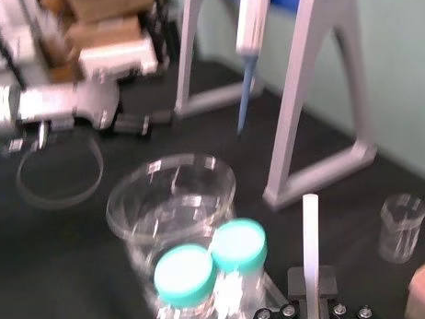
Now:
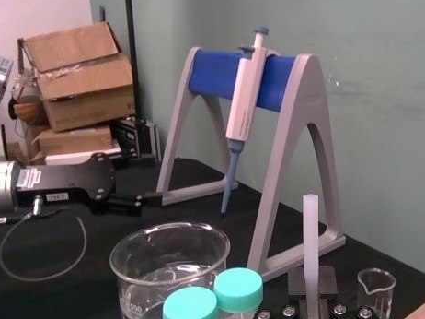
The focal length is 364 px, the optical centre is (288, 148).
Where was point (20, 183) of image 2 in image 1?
[22, 110]
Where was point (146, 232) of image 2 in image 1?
[149, 170]
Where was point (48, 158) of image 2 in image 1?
[82, 53]
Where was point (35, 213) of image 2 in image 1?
[41, 142]
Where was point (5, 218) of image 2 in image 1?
[21, 141]
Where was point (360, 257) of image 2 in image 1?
[389, 178]
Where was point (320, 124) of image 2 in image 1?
[347, 28]
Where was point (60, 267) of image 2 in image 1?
[87, 184]
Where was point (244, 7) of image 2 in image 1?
out of view
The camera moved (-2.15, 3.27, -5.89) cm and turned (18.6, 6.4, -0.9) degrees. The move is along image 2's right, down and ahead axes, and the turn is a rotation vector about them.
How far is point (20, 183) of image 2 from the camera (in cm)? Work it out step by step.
Match in image 1: (22, 110)
Lens distortion: small
With the camera's turn undone = (22, 110) rotated by (-18.6, -6.4, 0.9) degrees = (-52, 227)
Parallax in x = -52 - 20 = -72 px
Pixels from centre = -52 - 288 = -340 px
Depth = (focal length · move right - pixels from centre · move ahead) / parallax = (364 · (-2.15) - (-340) · (-5.89)) / (-72) = (-782.6 - 2002.6) / (-72) = -2785.2 / (-72) = 38.7 cm
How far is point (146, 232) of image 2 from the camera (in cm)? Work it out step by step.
Match in image 1: (149, 170)
Lens distortion: small
With the camera's turn undone = (149, 170) rotated by (-18.6, -6.4, 0.9) degrees = (85, 297)
Parallax in y = 297 - 232 = 65 px
Pixels from centre = 297 - 148 = 149 px
Depth = (focal length · move down - pixels from centre · move ahead) / parallax = (364 · 3.27 - 149 · (-5.89)) / 65 = (1190.28 - (-877.61)) / 65 = 2067.89 / 65 = 31.8 cm
